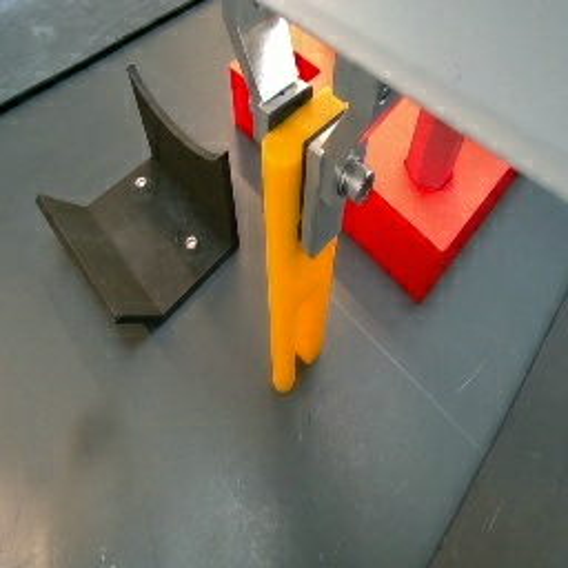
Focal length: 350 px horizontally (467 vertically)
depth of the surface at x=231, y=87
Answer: 333 millimeters
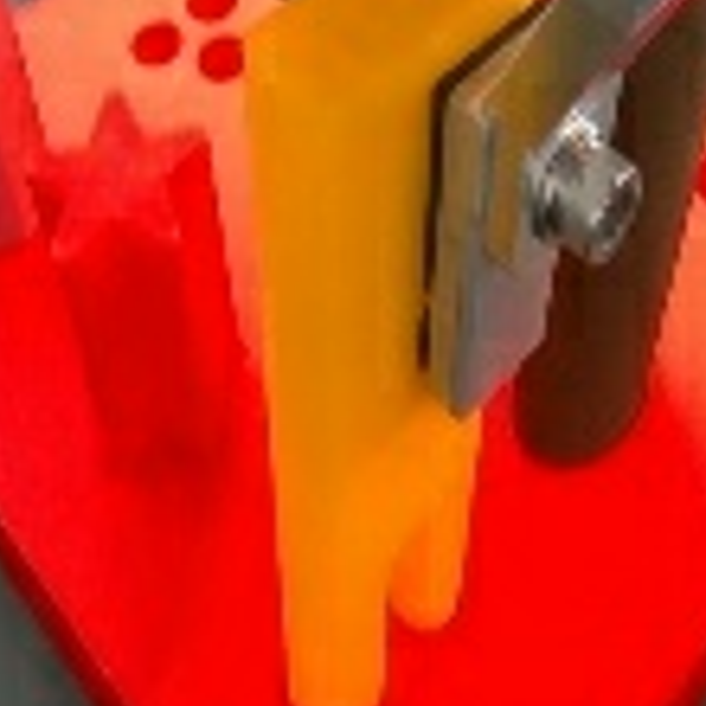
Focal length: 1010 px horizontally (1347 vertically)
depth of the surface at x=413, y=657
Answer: 193 millimeters
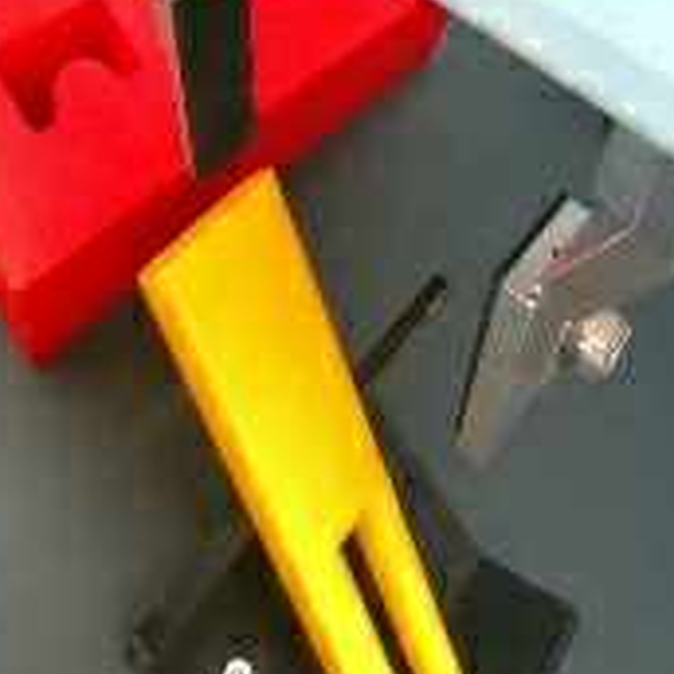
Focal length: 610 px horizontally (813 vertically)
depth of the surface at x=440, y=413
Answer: 267 millimeters
